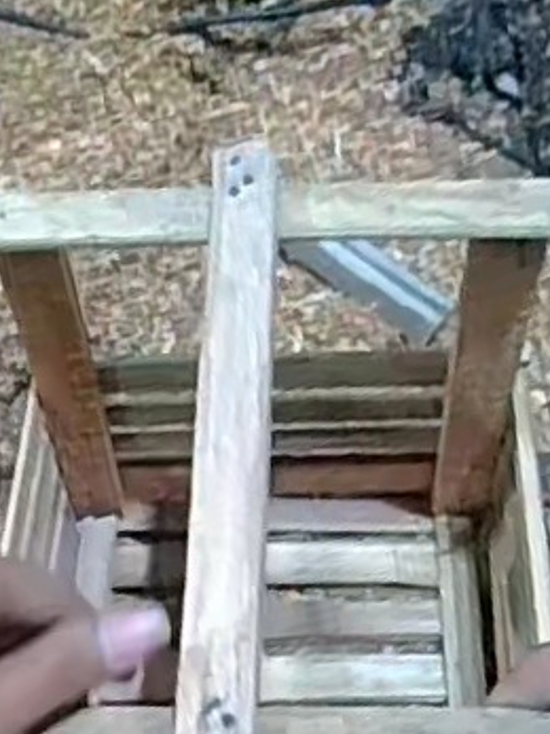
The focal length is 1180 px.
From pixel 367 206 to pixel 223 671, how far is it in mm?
196

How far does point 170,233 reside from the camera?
45.7 centimetres

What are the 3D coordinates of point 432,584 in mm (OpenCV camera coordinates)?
(87, 121, 652)

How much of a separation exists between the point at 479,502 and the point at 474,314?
16.8cm

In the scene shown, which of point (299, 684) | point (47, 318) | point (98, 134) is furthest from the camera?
point (98, 134)

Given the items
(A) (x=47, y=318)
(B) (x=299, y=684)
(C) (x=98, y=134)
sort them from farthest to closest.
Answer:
(C) (x=98, y=134) → (B) (x=299, y=684) → (A) (x=47, y=318)

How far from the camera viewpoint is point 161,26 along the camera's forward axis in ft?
2.509

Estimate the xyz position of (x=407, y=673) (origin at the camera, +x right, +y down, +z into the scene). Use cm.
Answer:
(7.1, 16.5, 62.4)

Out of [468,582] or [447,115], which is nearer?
[468,582]

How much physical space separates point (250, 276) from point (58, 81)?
37.7cm

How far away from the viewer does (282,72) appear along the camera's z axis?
2.616 ft

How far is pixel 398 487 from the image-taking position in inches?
26.40

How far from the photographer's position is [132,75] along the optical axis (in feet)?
2.489

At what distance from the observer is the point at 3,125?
74.8cm

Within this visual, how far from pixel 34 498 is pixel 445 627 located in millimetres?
235

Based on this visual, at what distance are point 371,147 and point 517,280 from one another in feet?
1.041

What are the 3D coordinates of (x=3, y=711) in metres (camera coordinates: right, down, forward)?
(-0.075, 0.095, 0.314)

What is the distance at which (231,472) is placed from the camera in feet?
1.259

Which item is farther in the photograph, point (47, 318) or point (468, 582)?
point (468, 582)

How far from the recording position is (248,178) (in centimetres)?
45.3

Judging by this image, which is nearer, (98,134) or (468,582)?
(468,582)

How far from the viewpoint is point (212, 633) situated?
352 mm

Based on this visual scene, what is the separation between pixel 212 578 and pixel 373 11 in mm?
538
